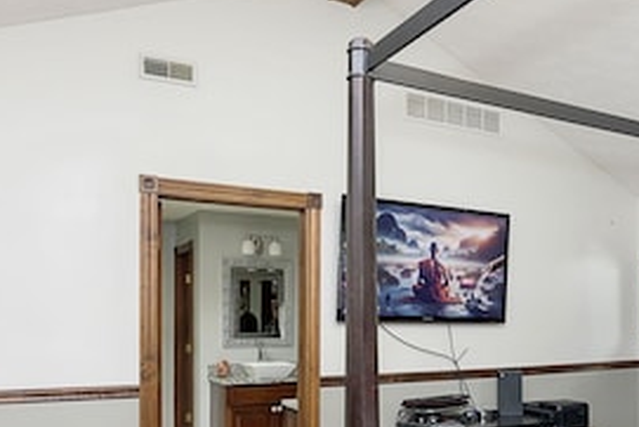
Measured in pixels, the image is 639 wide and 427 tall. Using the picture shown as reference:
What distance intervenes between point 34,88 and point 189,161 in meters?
0.75

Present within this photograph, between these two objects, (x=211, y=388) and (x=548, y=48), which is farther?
(x=211, y=388)

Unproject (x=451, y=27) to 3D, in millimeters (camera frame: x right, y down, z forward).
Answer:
(811, -1098, 4332)

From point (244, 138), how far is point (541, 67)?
5.96ft

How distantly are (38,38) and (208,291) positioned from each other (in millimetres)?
3300

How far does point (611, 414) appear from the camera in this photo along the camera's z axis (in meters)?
4.82

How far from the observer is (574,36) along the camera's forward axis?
151 inches

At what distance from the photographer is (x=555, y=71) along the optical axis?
13.8 feet

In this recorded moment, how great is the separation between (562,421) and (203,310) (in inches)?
135

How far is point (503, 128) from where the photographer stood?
468 cm

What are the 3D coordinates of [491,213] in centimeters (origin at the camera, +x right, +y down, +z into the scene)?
(113, 1, 453)

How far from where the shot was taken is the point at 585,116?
223 cm

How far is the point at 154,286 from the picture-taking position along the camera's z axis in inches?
141

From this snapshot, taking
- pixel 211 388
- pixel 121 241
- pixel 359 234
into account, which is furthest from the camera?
pixel 211 388

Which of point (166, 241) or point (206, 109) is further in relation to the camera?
point (166, 241)

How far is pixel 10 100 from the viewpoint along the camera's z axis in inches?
136

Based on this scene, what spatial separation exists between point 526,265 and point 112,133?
270cm

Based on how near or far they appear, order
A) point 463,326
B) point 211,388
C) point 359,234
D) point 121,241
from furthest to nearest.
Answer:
point 211,388
point 463,326
point 121,241
point 359,234

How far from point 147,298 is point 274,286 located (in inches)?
127

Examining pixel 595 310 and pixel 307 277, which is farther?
pixel 595 310

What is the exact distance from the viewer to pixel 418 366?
420 centimetres

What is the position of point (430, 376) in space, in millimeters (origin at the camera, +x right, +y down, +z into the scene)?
(689, 1005, 4211)

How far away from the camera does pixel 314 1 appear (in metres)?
4.19
